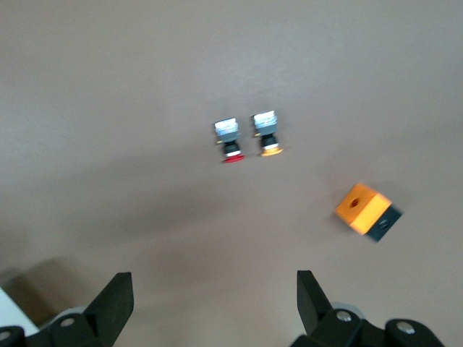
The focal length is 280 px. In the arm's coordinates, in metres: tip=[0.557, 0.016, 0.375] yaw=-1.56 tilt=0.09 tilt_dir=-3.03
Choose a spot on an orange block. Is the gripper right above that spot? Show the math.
Orange block: at (361, 208)
Going straight down, the gripper lands at: (223, 164)
Offset right in the image: about 0.244 m
Offset up in the image: about -0.073 m
Image right, in the arm's axes = (cos(yaw), sin(yaw)) = (cos(-1.56), sin(-1.56)) = (0.011, -1.000)
Image up, in the arm's axes = (-sin(yaw), cos(yaw)) = (1.000, 0.011)
Move = offset right * image right + offset up * image up = 0.244 * (0.011, -1.000) + (-0.073) * (1.000, 0.011) = (-0.070, -0.245) m
New position = tip + move = (0.557, 0.016) + (-0.070, -0.245) = (0.487, -0.229) m
Distance to move = sqrt((-0.070)^2 + (-0.245)^2) = 0.255 m
Lined up (within 0.02 m)? 0.255 >= 0.02, so no
